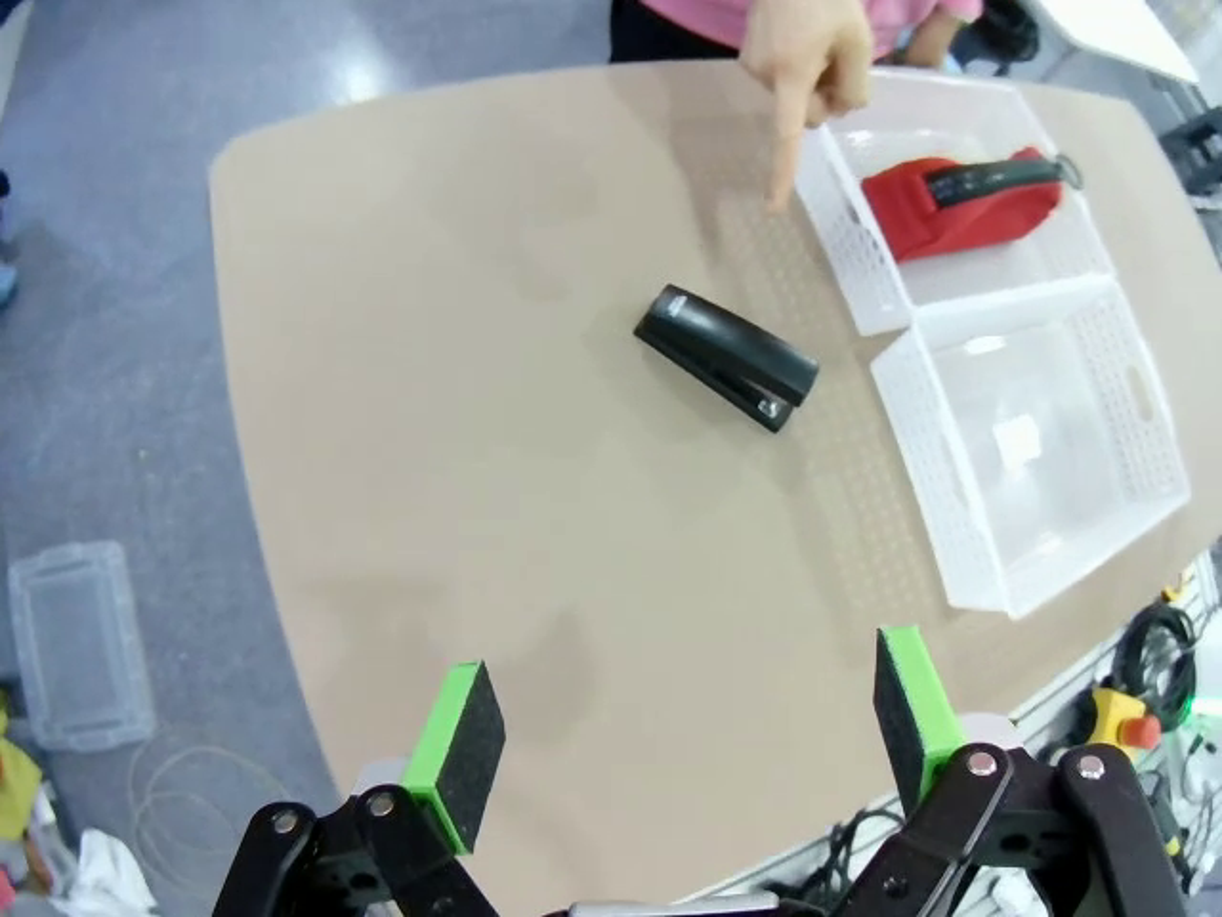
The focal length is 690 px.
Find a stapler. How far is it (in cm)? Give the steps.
Pixel: (726, 356)
Endpoints: (653, 303), (801, 402)
Size in pixels = √((801 - 653)² + (402 - 303)²) = 178 px
Physical size ≈ 11.1 cm
Depth = focal length · physical size / size in pixels = 690 · 11.1 / 178 = 43.0 cm
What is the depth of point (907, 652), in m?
0.111
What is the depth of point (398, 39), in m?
1.519
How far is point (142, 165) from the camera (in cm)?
130.3
